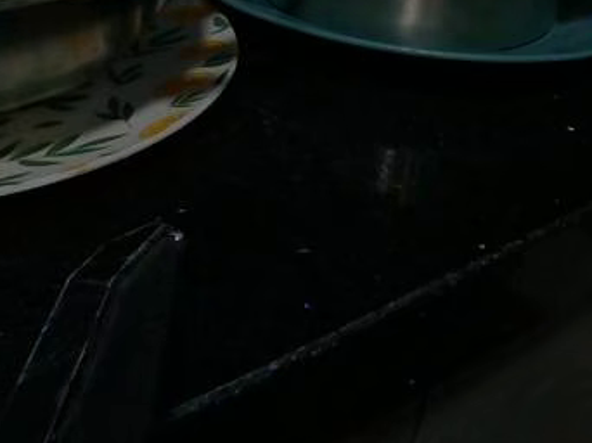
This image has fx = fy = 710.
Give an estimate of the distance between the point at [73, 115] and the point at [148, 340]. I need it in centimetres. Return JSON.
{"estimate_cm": 13.5}

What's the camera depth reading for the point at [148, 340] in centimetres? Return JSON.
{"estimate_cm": 9.4}

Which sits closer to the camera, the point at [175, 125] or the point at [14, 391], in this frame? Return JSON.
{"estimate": "point at [14, 391]"}

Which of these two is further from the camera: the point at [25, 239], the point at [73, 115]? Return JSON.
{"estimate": "point at [73, 115]"}

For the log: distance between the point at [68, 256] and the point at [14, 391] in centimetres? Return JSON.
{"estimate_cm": 9.8}

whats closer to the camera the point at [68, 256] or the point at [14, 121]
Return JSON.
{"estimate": "point at [68, 256]"}

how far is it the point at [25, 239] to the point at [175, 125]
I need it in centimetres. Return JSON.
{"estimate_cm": 5.4}

